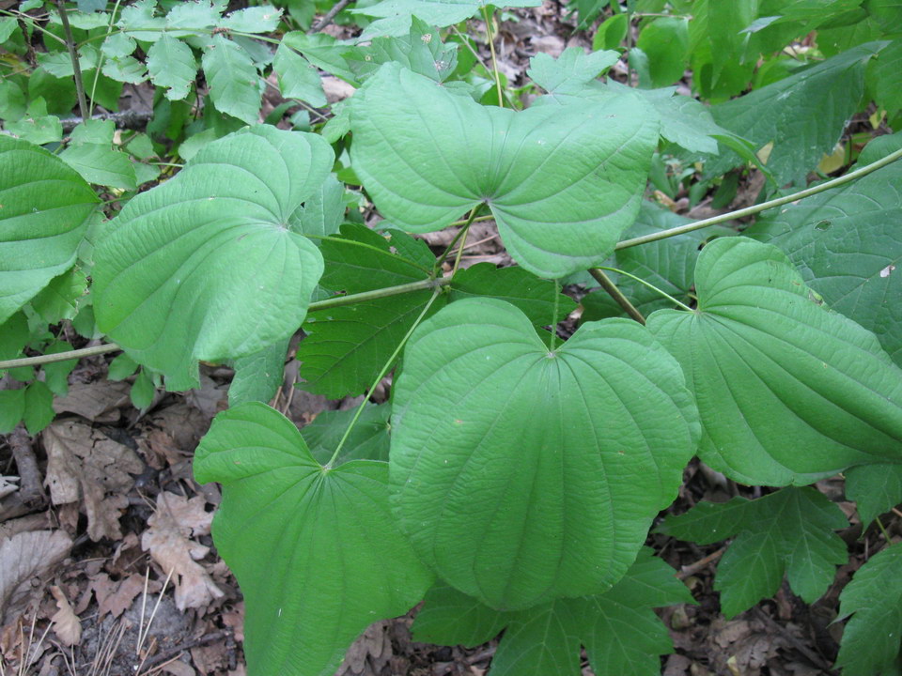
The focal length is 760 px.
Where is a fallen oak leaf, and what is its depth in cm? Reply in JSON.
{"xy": [181, 547], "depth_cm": 36.8}
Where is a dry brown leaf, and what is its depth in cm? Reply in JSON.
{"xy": [89, 474], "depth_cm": 37.2}
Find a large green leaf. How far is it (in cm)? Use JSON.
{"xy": [535, 451], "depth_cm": 20.4}
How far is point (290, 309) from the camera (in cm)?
20.6
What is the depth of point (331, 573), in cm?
21.9
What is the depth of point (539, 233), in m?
0.209
